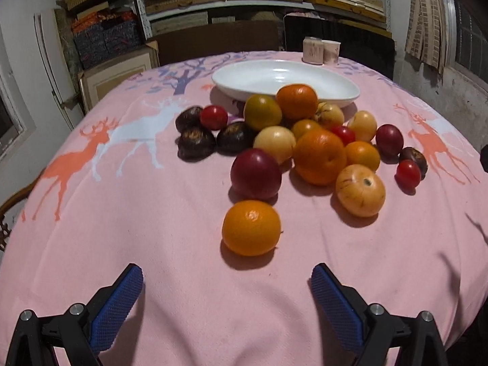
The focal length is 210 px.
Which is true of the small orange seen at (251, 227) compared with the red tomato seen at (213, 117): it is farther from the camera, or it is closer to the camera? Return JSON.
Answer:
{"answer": "closer"}
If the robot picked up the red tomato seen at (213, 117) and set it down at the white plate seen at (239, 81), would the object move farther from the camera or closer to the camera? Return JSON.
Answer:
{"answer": "farther"}
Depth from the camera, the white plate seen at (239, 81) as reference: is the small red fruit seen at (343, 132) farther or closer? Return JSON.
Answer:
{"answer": "closer"}
